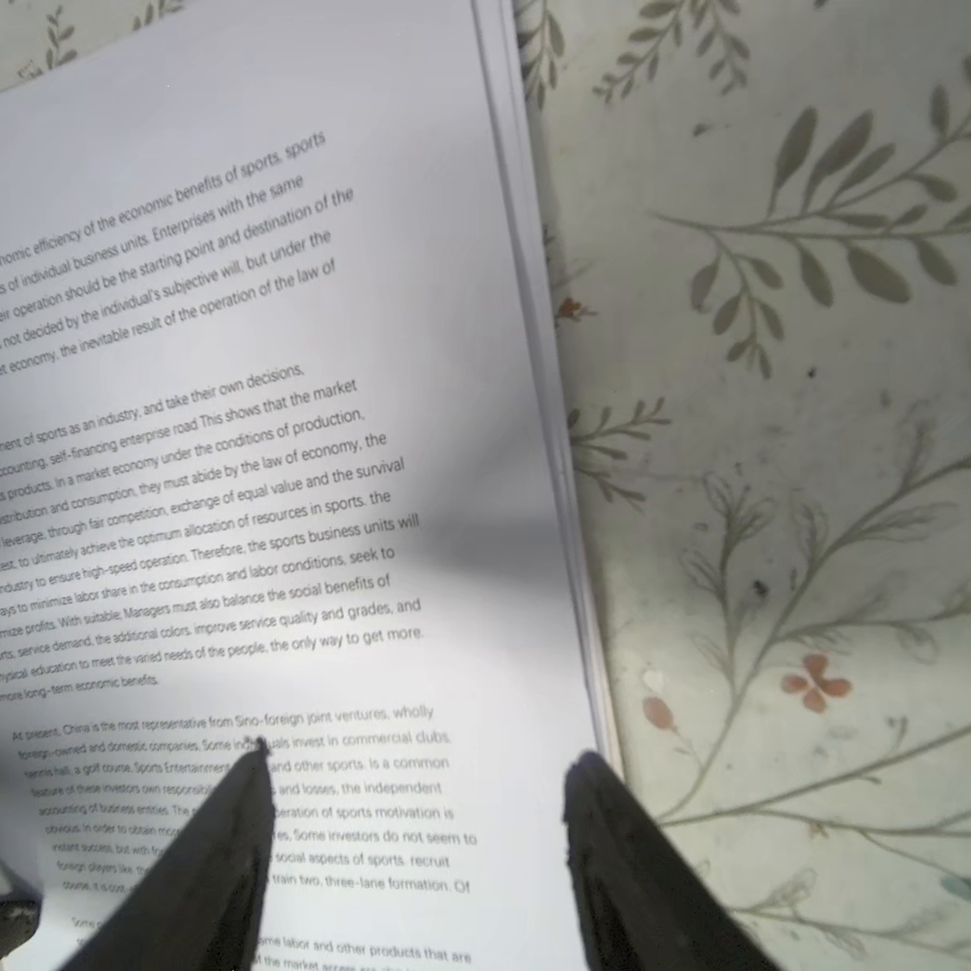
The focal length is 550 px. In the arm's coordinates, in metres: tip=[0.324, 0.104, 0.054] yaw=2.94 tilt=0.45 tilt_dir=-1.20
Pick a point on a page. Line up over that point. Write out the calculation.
Page: pixel (150, 321)
Where the gripper would land: (461, 672)
Offset right in the image ≈ -0.081 m
Offset up in the image ≈ 0.083 m
Image right, in the arm's axes = (cos(yaw), sin(yaw)) = (cos(2.94), sin(2.94)) = (-0.980, 0.200)
Image up, in the arm's axes = (-sin(yaw), cos(yaw)) = (-0.200, -0.980)
Move = offset right · image right + offset up · image up = -0.081 · (-0.980, 0.200) + 0.083 · (-0.200, -0.980) = (0.063, -0.098) m
New position = tip + move = (0.324, 0.104) + (0.063, -0.098) = (0.387, 0.006) m
Length of the move = √(0.063² + (-0.098)²) = 0.117 m
Lined up before moving (within 0.02 m)? 0.117 ≥ 0.02, so no
